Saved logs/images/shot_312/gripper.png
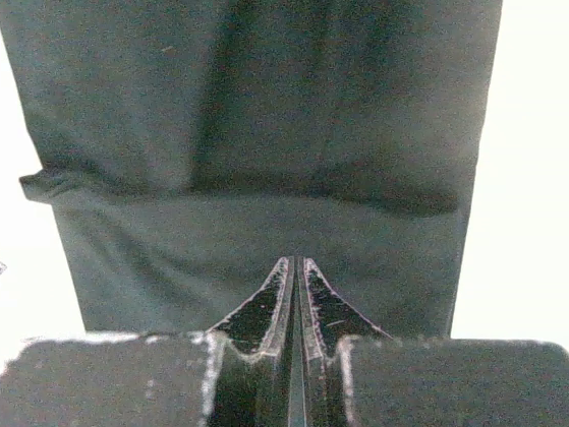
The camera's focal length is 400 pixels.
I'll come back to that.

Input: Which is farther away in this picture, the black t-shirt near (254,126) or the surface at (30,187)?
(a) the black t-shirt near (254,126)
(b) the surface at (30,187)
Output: b
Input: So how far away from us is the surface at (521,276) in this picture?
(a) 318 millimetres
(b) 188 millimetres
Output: b
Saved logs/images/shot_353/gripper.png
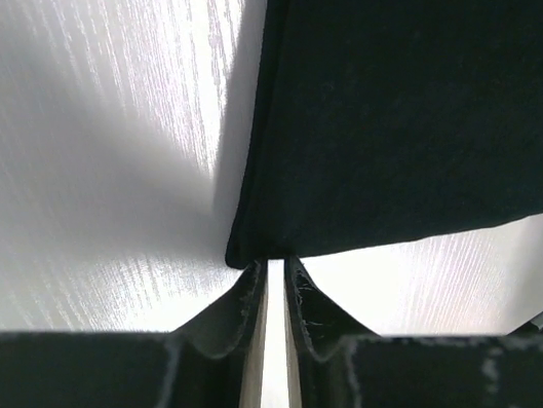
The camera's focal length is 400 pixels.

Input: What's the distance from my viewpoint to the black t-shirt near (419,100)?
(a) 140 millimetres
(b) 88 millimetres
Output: a
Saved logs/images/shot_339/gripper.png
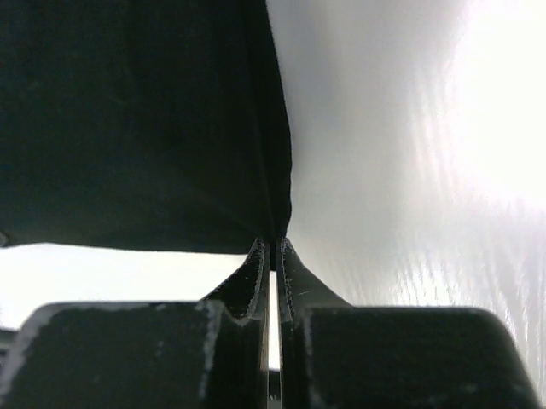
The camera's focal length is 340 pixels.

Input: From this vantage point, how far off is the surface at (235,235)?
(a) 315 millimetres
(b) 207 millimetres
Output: b
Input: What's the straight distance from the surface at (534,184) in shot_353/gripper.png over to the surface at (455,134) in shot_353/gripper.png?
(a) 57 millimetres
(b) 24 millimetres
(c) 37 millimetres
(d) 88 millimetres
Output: d
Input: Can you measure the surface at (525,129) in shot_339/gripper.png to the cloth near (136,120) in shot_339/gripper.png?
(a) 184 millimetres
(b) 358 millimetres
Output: a
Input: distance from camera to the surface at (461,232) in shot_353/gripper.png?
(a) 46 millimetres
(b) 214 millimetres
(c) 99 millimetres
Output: b
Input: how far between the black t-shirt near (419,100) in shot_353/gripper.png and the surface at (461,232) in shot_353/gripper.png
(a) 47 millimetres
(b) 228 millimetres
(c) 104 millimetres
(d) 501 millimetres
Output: c
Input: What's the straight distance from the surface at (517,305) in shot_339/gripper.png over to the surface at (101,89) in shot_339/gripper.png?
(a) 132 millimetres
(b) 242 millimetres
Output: b
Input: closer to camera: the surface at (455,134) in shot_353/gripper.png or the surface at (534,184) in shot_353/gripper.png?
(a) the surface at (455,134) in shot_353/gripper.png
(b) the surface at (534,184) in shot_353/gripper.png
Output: a
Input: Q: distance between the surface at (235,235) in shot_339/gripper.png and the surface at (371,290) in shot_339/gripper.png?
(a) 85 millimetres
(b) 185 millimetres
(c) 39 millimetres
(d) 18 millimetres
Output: a
